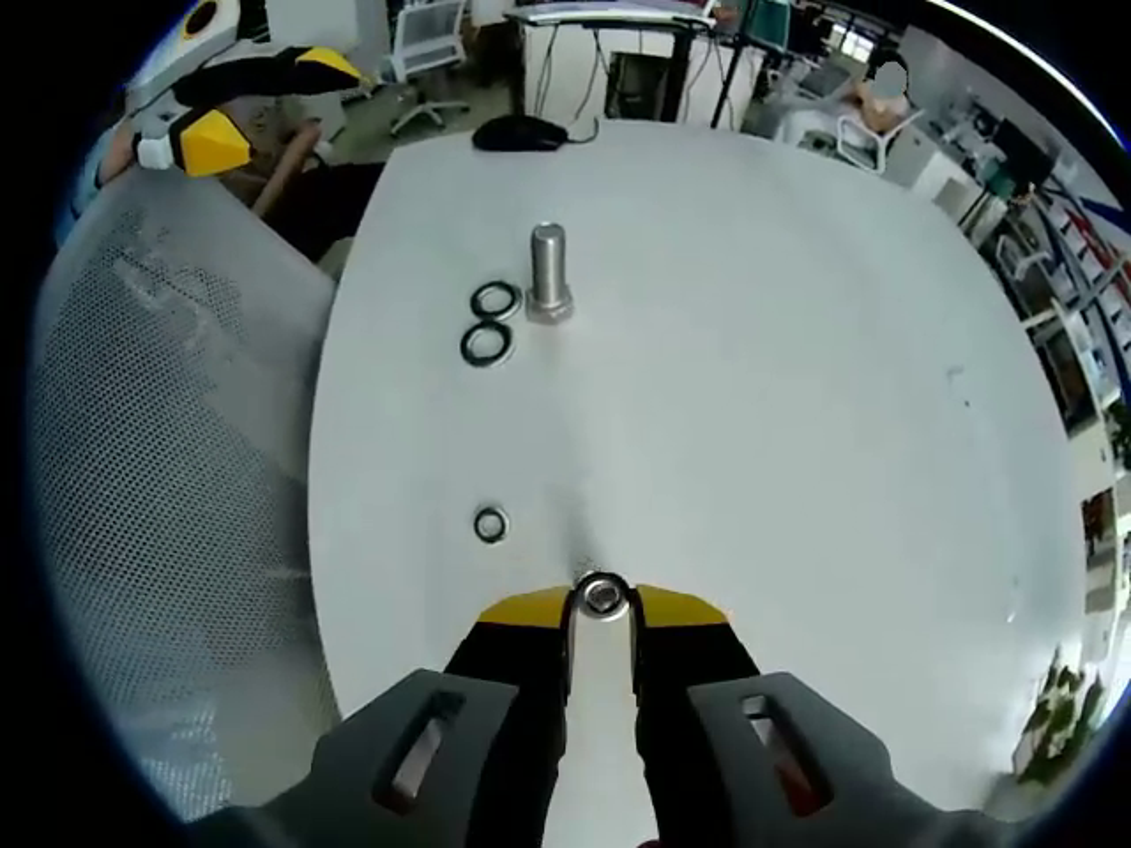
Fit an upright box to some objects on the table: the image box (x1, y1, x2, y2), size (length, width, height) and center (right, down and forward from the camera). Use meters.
1. silver metal bolt: [527, 223, 574, 325]; [0.027, 0.023, 0.068]; [-0.011, -0.086, 0.214] m

